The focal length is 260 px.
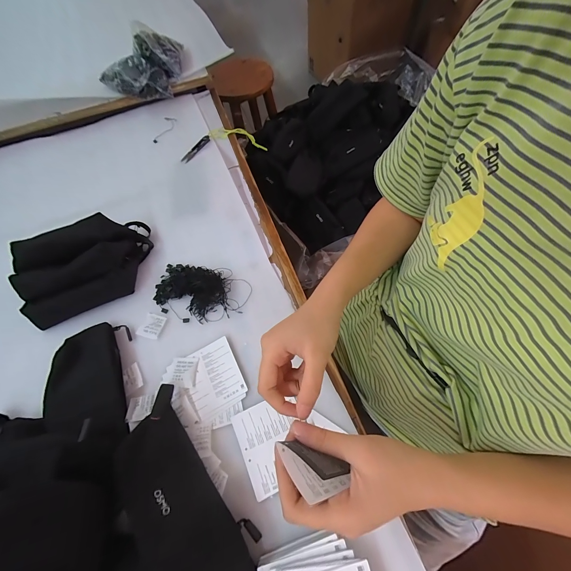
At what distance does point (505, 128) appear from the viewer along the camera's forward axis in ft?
0.592

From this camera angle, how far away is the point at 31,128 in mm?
655

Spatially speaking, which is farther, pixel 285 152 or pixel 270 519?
pixel 285 152

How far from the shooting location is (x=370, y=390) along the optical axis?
366mm

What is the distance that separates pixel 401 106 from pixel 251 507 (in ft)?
3.498

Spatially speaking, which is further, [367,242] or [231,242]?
[231,242]

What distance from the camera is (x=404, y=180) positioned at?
0.302m

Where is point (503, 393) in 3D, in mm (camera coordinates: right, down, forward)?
(185, 92, 225)

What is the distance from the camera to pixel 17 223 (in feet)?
1.961

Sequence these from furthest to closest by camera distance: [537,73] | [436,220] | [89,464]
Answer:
1. [89,464]
2. [436,220]
3. [537,73]

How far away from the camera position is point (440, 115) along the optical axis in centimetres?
22.6

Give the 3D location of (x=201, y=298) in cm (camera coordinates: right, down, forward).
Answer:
(-13.8, 2.2, 43.5)

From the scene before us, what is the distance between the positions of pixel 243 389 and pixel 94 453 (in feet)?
0.577

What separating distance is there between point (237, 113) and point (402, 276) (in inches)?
43.57

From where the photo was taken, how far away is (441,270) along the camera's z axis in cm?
24.6

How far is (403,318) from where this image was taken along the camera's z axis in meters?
0.310

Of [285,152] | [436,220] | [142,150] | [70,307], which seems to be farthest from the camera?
[285,152]

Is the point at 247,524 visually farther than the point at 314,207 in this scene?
No

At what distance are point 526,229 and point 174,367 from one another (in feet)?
1.399

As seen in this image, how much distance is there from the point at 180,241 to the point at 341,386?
15.11 inches

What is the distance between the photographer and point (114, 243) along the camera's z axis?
0.441 meters

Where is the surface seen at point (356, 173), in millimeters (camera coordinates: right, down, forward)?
(220, -350, 821)

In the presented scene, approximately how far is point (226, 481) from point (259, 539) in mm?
70
